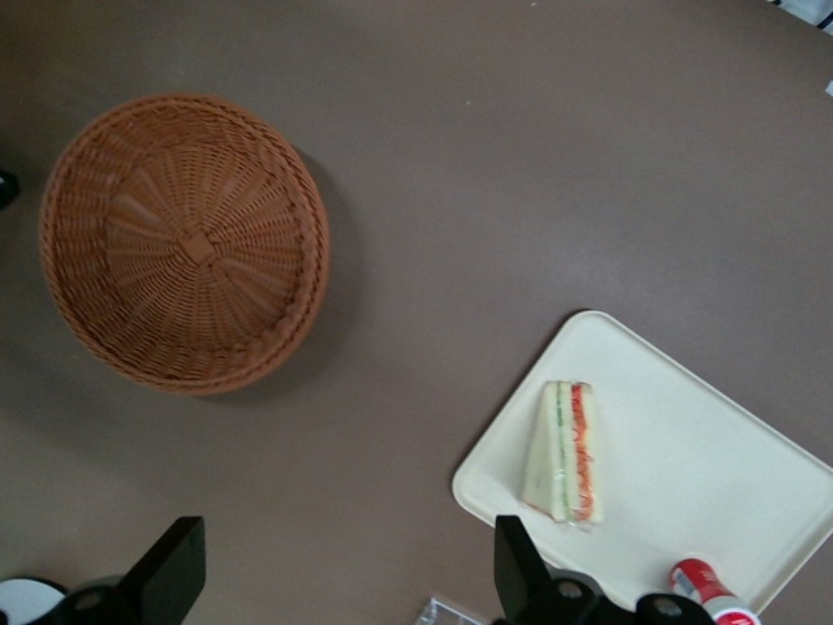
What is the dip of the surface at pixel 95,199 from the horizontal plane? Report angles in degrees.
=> ~53 deg
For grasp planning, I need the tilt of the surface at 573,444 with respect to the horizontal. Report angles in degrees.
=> ~47 deg
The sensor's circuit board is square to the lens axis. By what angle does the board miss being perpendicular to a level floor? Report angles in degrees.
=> ~82 deg
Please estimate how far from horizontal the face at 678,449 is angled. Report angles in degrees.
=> ~0 deg
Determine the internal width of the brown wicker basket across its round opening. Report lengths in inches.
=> ~11 inches
